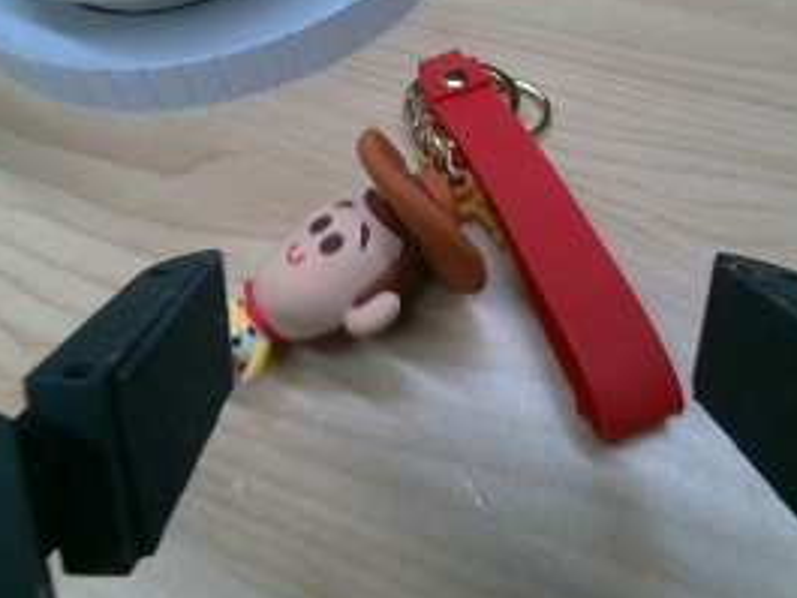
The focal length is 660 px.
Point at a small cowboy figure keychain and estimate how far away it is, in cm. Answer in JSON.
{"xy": [326, 289], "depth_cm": 12.5}
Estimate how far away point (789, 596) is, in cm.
11.2
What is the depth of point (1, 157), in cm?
18.0
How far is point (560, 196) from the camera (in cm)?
14.1
